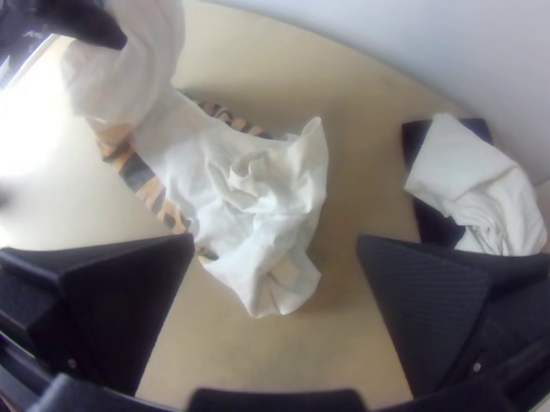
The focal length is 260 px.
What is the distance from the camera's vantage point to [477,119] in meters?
0.351

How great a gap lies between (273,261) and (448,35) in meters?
0.531

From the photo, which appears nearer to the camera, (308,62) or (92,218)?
(92,218)

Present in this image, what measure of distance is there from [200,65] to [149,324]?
448 millimetres

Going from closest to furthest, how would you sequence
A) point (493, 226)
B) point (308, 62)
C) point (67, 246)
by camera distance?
1. point (493, 226)
2. point (67, 246)
3. point (308, 62)

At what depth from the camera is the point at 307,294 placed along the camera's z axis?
0.916 ft

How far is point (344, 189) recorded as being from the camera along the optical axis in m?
0.349

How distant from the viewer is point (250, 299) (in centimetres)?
25.0

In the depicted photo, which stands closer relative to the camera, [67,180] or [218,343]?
[218,343]

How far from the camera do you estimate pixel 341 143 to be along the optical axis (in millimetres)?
366

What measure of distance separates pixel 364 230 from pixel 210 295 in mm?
217

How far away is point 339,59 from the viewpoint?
409mm

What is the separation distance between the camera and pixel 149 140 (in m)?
0.309

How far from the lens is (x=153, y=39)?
0.623 ft

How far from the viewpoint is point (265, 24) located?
0.432m

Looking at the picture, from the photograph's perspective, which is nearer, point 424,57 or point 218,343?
point 218,343

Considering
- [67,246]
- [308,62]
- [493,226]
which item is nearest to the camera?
[493,226]

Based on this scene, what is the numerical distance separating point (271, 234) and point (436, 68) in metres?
0.524

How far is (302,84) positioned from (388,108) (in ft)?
0.488

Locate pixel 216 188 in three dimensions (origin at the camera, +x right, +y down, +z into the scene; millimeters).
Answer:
(-63, -19, 279)

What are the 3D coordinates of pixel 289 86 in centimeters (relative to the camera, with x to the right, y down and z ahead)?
(2.4, -19.1, 39.0)

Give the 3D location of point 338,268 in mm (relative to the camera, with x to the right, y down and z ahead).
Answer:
(81, 81, 323)

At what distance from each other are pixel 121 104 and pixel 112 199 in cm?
17.9
